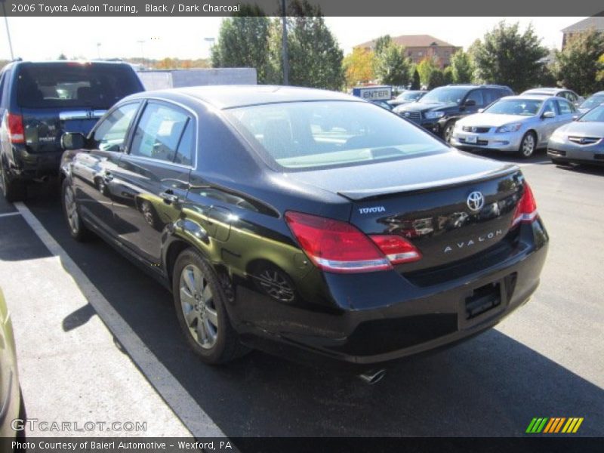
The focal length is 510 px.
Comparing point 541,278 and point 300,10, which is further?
point 300,10

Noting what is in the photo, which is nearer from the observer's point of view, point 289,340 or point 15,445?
point 15,445

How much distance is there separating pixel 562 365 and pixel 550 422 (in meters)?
0.62

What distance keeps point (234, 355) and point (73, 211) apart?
3422 mm

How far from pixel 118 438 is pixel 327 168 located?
5.80ft

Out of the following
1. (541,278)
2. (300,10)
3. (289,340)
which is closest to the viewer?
(289,340)

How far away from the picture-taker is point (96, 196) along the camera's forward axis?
462 cm

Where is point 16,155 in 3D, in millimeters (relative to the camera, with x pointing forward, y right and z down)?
(6488, -3663, -915)

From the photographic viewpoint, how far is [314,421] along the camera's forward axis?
265cm

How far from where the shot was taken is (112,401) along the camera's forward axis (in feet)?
9.30

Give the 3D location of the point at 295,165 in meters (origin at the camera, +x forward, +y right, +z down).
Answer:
(2.79, -0.04, -0.33)

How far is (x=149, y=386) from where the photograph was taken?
9.70ft

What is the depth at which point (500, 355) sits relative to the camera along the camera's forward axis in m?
3.25

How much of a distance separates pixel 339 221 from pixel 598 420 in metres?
1.75

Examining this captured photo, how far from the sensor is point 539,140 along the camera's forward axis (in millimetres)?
12289

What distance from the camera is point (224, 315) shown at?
285 centimetres

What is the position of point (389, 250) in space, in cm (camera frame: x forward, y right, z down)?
(231, 40, 11)

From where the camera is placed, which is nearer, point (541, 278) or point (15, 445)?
point (15, 445)

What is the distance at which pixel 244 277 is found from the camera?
8.55 ft

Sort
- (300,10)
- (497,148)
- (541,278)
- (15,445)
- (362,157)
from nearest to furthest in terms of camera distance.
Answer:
(15,445) → (362,157) → (541,278) → (497,148) → (300,10)

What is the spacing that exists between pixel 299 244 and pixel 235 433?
3.42ft

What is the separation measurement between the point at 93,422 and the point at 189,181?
1.43 metres

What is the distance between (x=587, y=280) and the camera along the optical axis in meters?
4.44
